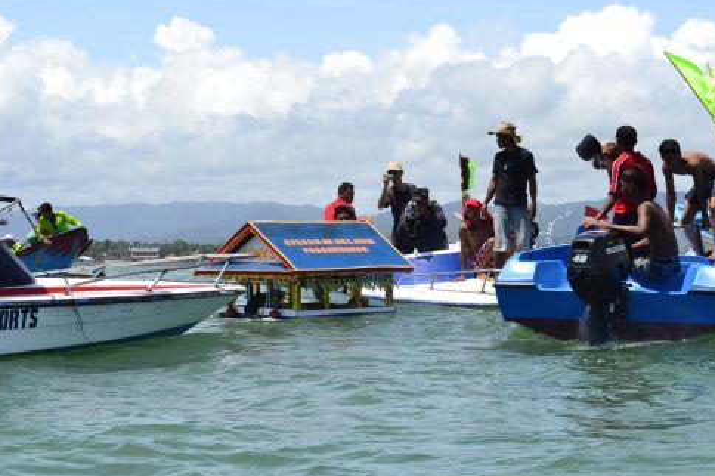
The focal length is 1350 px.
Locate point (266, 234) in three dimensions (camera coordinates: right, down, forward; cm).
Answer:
(-123, -5, 1827)

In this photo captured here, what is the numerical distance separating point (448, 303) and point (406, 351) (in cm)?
510

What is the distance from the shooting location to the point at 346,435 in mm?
9421

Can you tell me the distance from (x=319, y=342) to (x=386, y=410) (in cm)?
497

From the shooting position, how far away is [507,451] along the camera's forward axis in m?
8.74

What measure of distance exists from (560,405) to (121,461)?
11.6ft

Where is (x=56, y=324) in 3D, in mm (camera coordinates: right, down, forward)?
(-3066, 881, 13654)

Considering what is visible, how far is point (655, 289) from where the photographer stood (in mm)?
13604

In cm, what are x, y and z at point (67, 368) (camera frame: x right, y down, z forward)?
(-282, 127, 1300)

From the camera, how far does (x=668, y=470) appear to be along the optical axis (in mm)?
8090

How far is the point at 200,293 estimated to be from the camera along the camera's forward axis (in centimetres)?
1463

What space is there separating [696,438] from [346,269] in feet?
31.3

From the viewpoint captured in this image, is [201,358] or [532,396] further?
[201,358]

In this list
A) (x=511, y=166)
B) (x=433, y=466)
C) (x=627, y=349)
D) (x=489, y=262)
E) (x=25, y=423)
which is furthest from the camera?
(x=489, y=262)

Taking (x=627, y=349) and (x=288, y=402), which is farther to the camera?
(x=627, y=349)

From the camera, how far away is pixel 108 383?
12020 mm

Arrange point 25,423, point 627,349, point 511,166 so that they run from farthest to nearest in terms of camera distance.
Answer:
1. point 511,166
2. point 627,349
3. point 25,423

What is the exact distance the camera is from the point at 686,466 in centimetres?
820

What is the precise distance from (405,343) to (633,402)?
4.97m

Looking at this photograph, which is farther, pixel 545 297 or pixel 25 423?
pixel 545 297

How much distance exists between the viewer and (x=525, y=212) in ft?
58.2

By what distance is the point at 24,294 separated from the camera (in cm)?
1362

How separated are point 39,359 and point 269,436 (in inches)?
194
